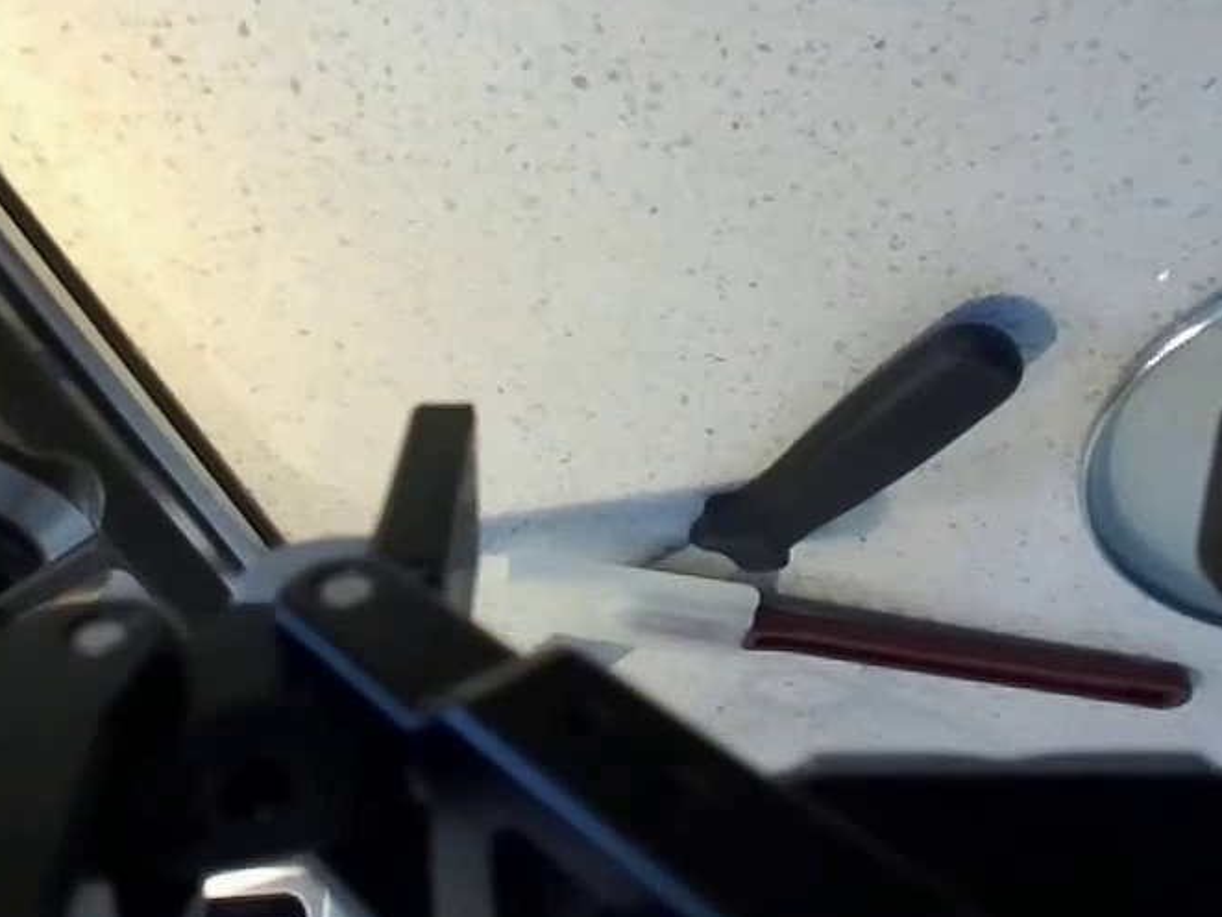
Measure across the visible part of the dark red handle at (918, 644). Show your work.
Actual span ≈ 15.9 cm
Edges: (754, 620), (1193, 685)
Span in the image = √((1193 − 754)² + (685 − 620)²) = 444 px
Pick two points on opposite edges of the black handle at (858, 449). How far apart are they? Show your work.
Actual span ≈ 2.9 cm
Edges: (830, 411), (886, 487)
Span in the image = √((886 − 830)² + (487 − 411)²) = 94 px
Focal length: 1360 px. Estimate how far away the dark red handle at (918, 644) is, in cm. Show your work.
Distance = focal length × actual span ÷ span in the image = 1360 × 15.9 ÷ 444 = 48.7 cm
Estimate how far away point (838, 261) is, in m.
0.379
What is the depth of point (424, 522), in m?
0.129
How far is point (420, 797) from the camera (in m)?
0.098
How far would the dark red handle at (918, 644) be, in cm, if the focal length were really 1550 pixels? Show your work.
Distance = focal length × actual span ÷ span in the image = 1550 × 15.9 ÷ 444 = 55.5 cm
